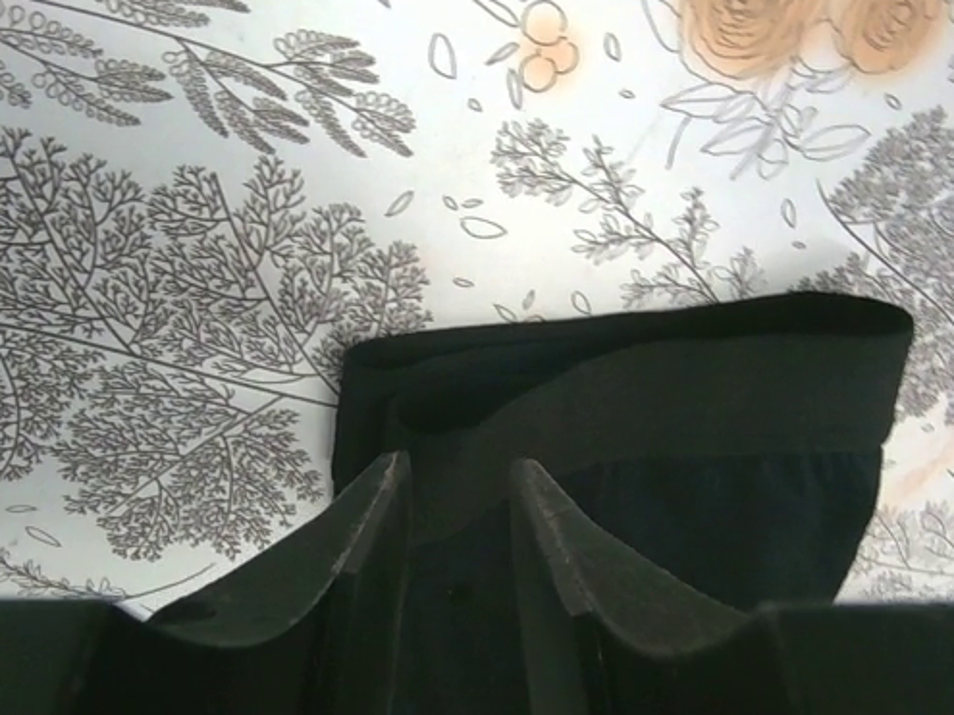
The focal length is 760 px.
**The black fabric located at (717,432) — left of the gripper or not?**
no

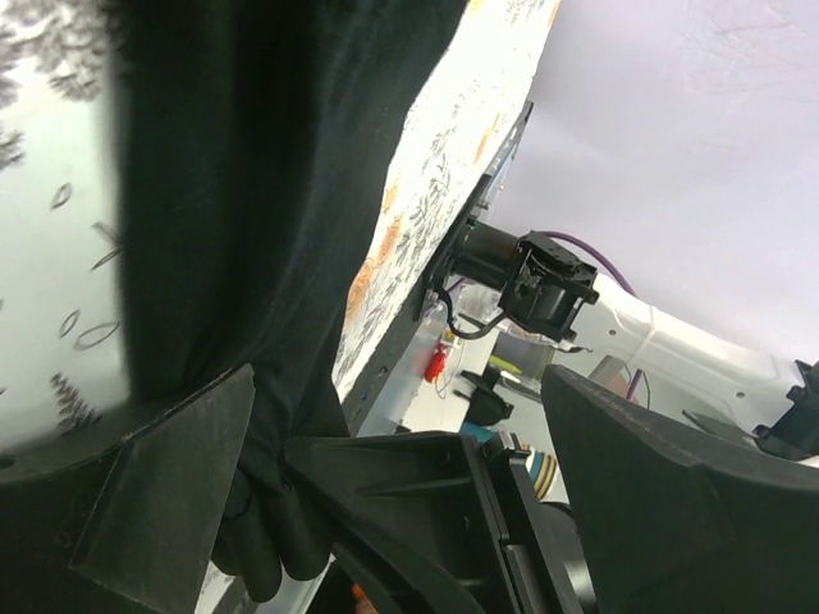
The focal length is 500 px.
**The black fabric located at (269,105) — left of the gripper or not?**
yes

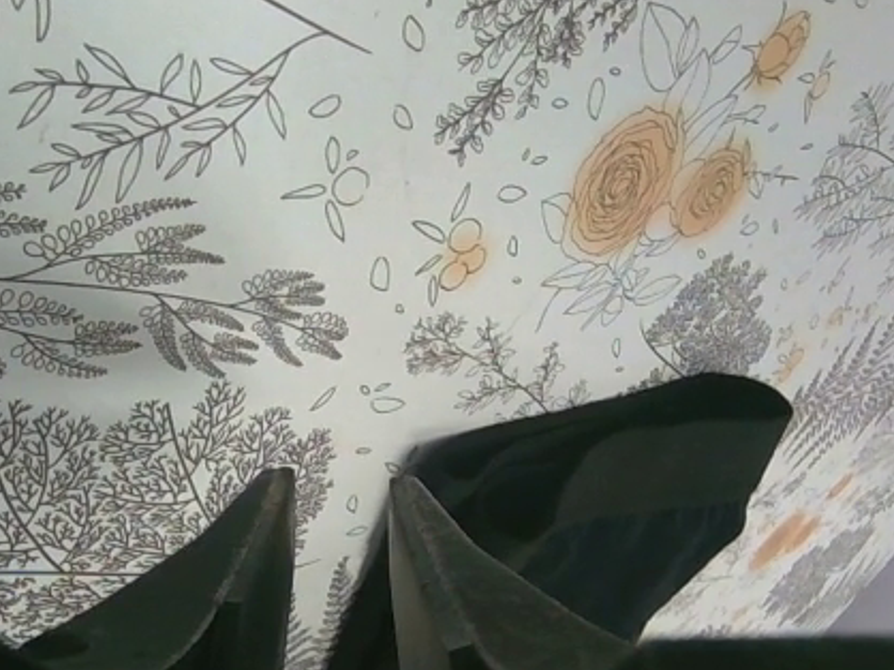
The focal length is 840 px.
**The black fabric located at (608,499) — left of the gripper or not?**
no

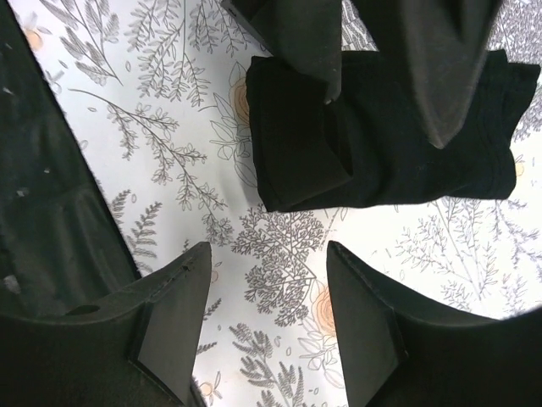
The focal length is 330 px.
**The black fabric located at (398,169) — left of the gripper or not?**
no

